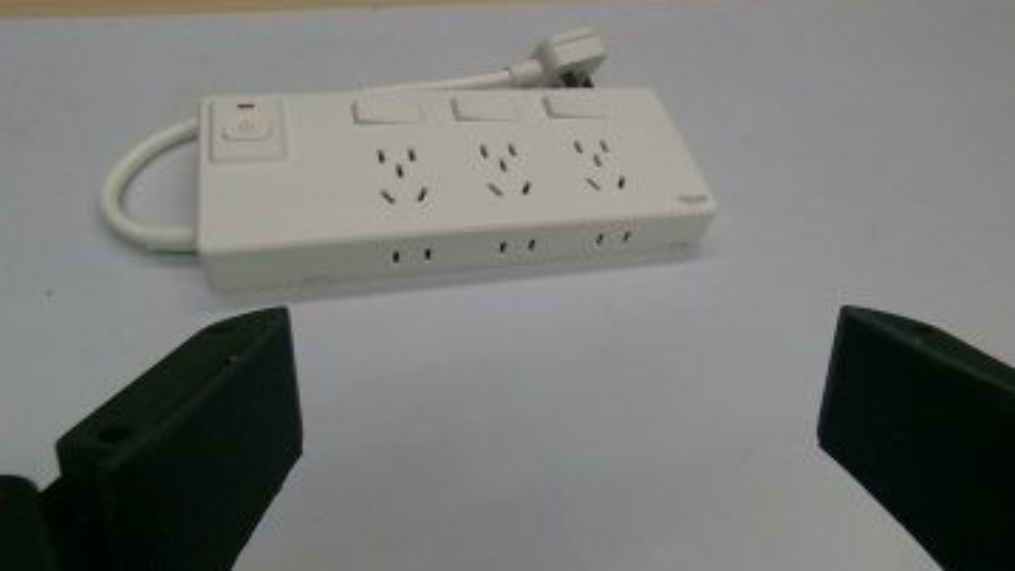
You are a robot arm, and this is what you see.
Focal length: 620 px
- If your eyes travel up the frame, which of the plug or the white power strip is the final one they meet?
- the plug
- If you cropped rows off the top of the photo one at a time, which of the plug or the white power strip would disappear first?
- the plug
